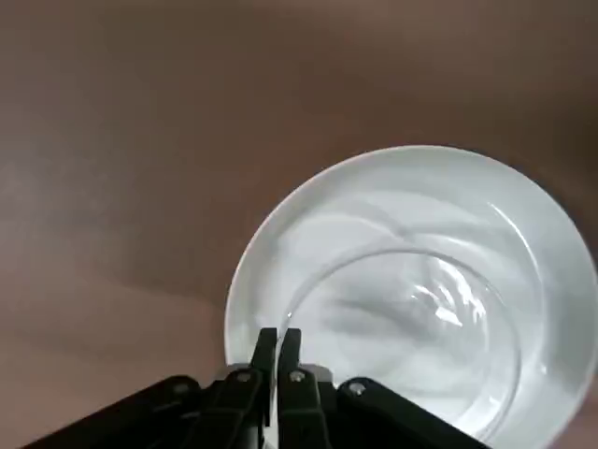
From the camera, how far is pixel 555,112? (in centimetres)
approximately 17.5 centimetres
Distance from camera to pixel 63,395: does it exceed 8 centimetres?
yes
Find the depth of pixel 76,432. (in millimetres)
approximately 84 millimetres
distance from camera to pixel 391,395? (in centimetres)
approximately 10.0 centimetres
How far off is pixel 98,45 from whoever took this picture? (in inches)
approximately 6.9 inches
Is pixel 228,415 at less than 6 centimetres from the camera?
no
